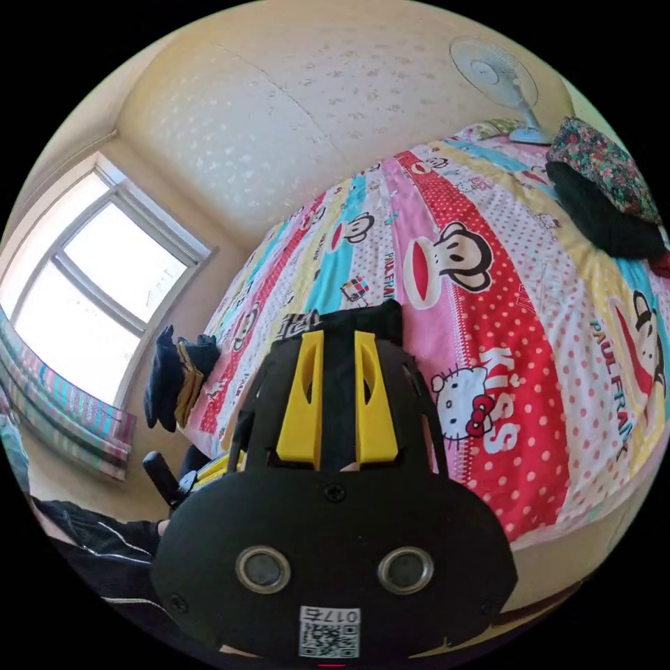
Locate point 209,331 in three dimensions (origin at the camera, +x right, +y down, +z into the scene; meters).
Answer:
(-0.663, -0.062, 0.916)

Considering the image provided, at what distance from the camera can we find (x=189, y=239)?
4.280ft

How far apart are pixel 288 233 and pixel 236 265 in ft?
2.813

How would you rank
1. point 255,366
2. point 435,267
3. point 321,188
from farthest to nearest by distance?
point 321,188 > point 255,366 > point 435,267

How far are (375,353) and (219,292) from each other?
5.670 ft

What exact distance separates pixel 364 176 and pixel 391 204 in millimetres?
636

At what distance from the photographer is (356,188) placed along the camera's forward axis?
81.3 cm

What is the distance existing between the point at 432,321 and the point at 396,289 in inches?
4.32

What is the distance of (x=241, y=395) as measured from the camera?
0.392m

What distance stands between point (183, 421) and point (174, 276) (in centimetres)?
145.7

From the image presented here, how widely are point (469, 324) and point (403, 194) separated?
0.552 m

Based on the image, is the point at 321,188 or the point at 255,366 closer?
the point at 255,366

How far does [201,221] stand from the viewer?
133.4 cm

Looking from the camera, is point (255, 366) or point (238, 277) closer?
point (255, 366)

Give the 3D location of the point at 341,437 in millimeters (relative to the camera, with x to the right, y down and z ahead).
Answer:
(8, 114, 220)

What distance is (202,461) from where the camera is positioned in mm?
460

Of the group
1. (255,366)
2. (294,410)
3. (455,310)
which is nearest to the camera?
(294,410)

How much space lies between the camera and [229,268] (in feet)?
5.087

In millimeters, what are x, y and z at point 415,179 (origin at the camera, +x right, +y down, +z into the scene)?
(293, -595, 530)

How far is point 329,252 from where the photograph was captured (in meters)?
0.526

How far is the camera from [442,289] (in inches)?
9.85

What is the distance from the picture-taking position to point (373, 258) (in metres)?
0.415

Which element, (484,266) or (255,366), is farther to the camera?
(255,366)
